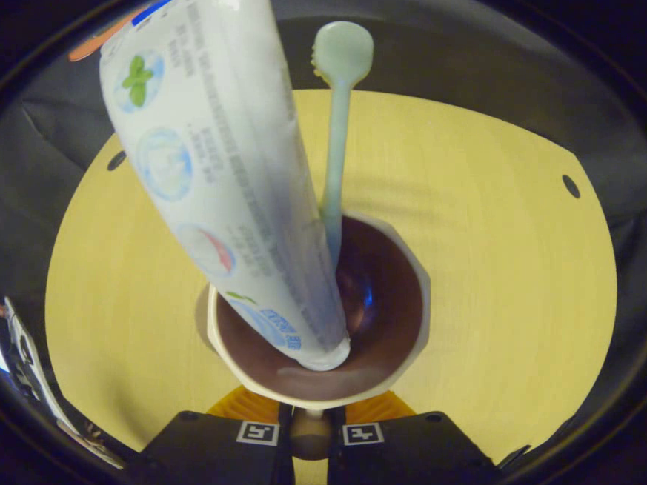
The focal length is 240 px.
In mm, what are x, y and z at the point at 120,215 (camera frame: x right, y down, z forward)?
(-285, -58, 255)

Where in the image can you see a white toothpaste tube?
(216,178)

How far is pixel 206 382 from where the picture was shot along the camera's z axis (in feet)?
0.60

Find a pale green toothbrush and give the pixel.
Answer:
(336,133)

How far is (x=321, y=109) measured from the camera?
30.0 centimetres

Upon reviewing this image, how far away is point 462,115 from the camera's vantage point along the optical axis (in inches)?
12.11

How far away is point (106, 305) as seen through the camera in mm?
210

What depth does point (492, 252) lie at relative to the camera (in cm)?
22.8

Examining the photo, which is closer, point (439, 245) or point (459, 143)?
point (439, 245)

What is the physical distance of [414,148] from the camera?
0.899 ft

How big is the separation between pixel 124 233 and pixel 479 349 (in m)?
0.45

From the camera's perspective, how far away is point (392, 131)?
28.4 centimetres

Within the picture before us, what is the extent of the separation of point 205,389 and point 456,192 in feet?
1.21

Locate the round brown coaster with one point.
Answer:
(201,318)

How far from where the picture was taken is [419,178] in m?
0.26

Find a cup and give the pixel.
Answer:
[405,281]

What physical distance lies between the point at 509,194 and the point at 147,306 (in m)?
0.48

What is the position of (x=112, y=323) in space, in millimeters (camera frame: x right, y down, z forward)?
(-267, 104, 202)

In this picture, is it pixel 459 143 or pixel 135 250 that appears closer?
pixel 135 250

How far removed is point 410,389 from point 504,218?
0.817 feet
